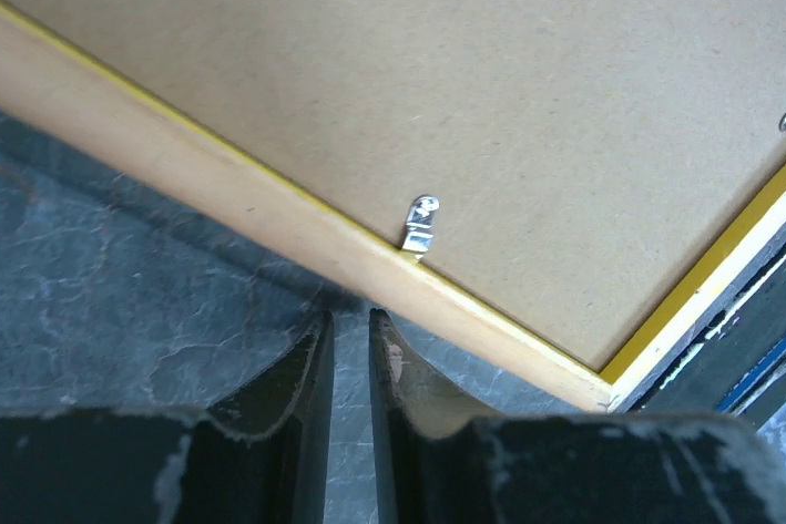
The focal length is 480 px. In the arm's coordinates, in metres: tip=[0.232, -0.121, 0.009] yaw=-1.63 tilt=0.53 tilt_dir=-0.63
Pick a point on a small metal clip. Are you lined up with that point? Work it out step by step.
Small metal clip: at (418, 238)
Spot straight below the gripper: (345, 313)
Gap right in the picture ≈ 0.018 m
Gap up in the picture ≈ 0.028 m
Picture right, in the arm's axes = (cos(yaw), sin(yaw)) = (cos(-1.63), sin(-1.63)) = (-0.059, -0.998)
Picture up, in the arm's axes = (-sin(yaw), cos(yaw)) = (0.998, -0.059)
Move = gap right · picture right + gap up · picture up = 0.018 · (-0.059, -0.998) + 0.028 · (0.998, -0.059) = (0.027, -0.020) m
Target = tip + move = (0.232, -0.121) + (0.027, -0.020) = (0.259, -0.141) m
Distance to move = √(0.027² + (-0.020)²) = 0.034 m
Lined up (within 0.02 m)? 0.034 ≥ 0.02, so no
